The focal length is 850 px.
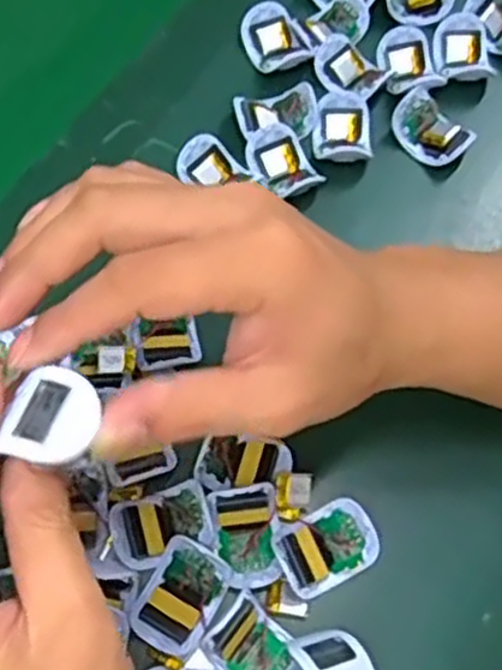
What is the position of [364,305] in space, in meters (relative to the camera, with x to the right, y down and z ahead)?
(0.038, -0.010, 0.287)

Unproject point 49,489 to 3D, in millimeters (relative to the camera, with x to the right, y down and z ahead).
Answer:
(-62, 47, 263)

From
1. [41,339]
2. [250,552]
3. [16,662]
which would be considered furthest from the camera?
[250,552]

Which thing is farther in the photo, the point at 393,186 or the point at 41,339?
the point at 393,186

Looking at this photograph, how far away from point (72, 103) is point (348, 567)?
1446mm

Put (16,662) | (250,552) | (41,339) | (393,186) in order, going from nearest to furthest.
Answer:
(16,662), (41,339), (250,552), (393,186)

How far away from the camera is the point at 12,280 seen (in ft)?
0.876

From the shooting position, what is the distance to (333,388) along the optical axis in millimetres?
289

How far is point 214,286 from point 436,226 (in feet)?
0.695

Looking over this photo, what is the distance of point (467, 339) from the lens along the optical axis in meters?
0.320

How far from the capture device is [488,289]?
12.93 inches

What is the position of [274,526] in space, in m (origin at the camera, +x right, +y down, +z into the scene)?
(0.010, 0.082, 0.371)

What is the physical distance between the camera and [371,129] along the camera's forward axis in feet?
1.501

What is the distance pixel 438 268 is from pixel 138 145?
0.194 meters

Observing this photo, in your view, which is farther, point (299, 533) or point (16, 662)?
point (299, 533)

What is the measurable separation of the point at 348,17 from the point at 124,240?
27.1 centimetres

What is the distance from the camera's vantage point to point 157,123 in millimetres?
455

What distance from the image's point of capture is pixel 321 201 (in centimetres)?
44.6

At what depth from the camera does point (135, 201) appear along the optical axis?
0.270 metres

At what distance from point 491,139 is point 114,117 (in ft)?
0.675

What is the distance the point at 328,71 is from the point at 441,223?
4.21 inches

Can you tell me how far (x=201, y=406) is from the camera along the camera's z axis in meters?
0.272
